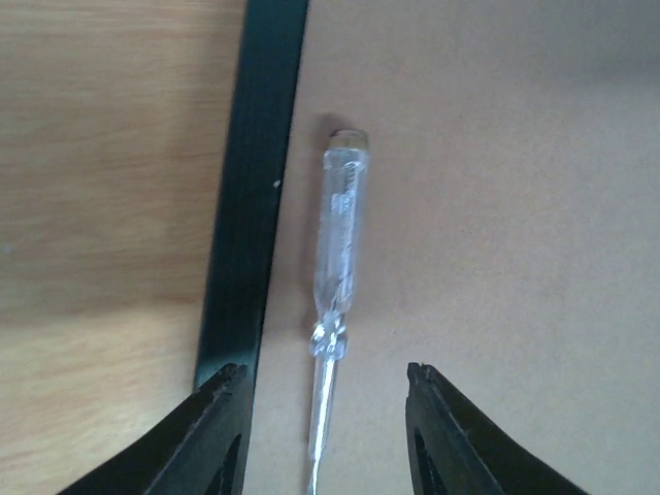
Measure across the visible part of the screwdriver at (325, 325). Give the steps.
Actual span ≈ 12.1 cm
Edges: (309, 467), (349, 130)
Apparent span = √((349 − 309)² + (467 − 130)²) = 339 px
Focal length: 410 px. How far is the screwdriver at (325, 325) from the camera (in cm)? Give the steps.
Depth = focal length × actual span / apparent span = 410 × 12.1 / 339 = 14.6 cm
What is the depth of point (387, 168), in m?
0.147
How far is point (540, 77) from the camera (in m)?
0.164
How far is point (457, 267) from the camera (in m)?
0.157
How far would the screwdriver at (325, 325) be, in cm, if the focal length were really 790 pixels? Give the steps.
Depth = focal length × actual span / apparent span = 790 × 12.1 / 339 = 28.2 cm
